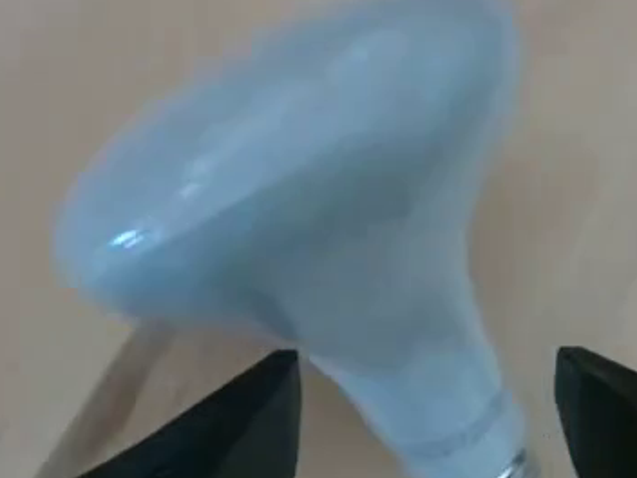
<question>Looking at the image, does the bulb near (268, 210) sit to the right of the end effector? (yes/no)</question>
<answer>no</answer>
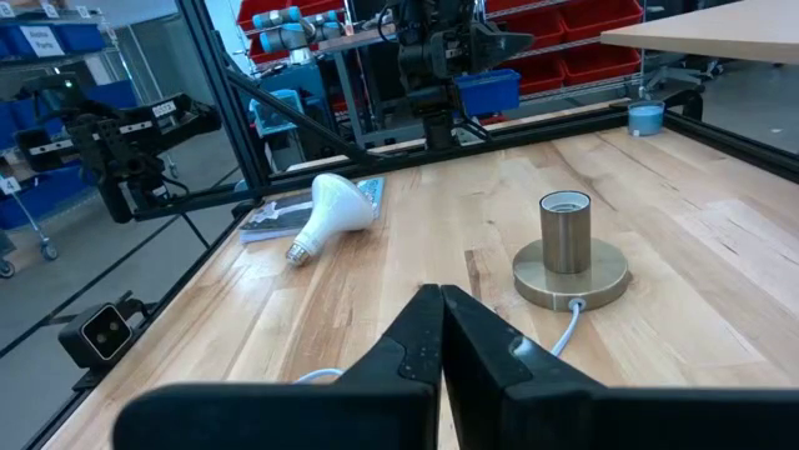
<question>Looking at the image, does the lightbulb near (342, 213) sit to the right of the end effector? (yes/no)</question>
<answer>no</answer>
